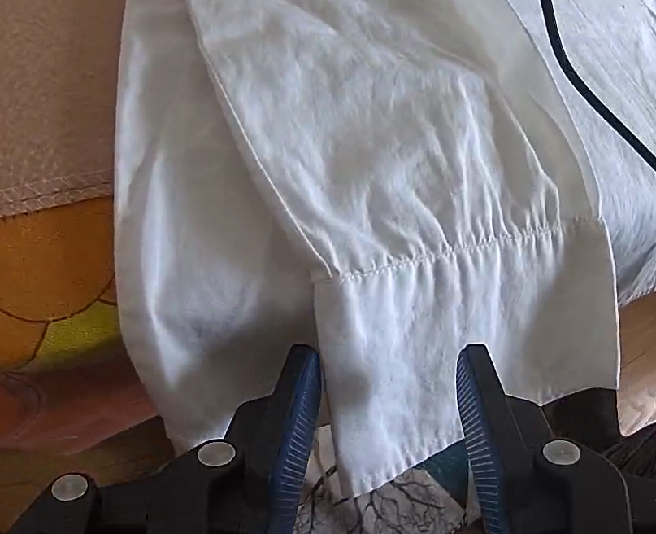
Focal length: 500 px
depth to the spot at (180, 135) ... 11.7 cm.
depth to the white shirt at (367, 80) ... 13.8 cm.
depth to the spot at (607, 147) ... 17.4 cm.
depth to the spot at (548, 520) ... 6.2 cm.
